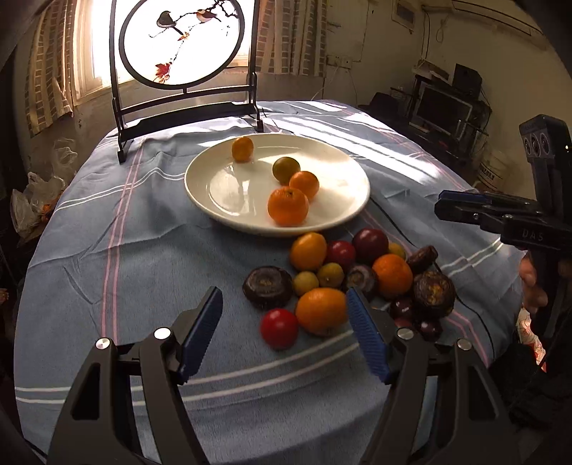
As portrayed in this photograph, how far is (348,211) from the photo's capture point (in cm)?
26.3

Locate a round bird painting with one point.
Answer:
(179, 43)

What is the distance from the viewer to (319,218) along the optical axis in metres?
0.264

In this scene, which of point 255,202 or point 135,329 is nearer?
point 135,329

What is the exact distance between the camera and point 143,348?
61 mm

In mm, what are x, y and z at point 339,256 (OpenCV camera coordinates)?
(53, 20, 204)

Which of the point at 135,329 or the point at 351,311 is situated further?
the point at 135,329

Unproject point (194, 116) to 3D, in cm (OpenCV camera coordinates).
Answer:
(-22.1, -29.1, 45.5)

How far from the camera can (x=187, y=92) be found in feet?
1.342

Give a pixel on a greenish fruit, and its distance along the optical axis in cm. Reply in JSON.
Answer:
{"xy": [286, 169], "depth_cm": 29.4}

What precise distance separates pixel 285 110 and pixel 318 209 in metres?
0.536

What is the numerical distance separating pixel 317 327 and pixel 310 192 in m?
0.169

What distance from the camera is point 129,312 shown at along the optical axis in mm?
161

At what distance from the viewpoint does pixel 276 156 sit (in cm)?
37.0

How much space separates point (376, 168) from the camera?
402 millimetres

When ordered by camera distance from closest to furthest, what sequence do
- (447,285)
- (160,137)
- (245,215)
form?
1. (447,285)
2. (245,215)
3. (160,137)

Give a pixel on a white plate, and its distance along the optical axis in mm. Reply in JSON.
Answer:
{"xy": [215, 200], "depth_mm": 270}

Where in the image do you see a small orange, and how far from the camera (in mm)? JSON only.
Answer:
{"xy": [242, 148], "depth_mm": 336}

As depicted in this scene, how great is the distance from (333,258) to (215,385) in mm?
153

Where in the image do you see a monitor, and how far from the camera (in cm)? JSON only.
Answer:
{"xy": [443, 111], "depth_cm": 106.4}

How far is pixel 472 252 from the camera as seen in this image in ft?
0.808

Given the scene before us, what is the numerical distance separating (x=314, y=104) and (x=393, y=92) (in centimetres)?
101.5
